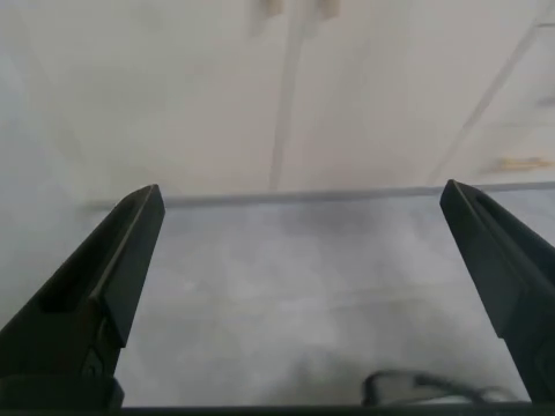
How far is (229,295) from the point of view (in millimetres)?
852

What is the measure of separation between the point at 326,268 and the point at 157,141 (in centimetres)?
49.1

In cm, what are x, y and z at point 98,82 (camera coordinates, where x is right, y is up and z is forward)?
(-27.9, 19.5, 58.2)

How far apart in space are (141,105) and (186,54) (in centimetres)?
12.6

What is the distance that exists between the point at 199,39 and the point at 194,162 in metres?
0.27

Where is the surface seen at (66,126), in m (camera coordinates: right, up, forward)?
(-0.365, 0.141, 0.644)

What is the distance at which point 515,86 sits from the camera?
2.331 feet

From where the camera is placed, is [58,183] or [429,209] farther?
[429,209]

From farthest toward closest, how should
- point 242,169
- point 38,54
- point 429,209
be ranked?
point 429,209 > point 242,169 > point 38,54

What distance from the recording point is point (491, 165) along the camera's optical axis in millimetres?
919

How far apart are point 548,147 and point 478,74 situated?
36.7 centimetres

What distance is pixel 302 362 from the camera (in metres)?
0.79

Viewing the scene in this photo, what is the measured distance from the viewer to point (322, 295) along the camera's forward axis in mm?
880

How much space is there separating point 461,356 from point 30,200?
0.92 m

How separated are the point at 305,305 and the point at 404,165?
15.52 inches

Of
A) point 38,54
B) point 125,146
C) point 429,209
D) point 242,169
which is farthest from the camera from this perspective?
point 429,209

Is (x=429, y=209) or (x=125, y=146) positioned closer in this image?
(x=125, y=146)

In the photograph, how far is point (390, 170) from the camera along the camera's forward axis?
881mm

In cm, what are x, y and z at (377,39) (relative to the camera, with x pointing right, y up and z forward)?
(15.5, 26.2, 58.6)

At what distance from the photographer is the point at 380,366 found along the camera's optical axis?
80.1cm

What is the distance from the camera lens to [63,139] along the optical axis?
0.67m

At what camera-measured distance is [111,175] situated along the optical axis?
762mm

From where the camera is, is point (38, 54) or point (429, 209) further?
point (429, 209)
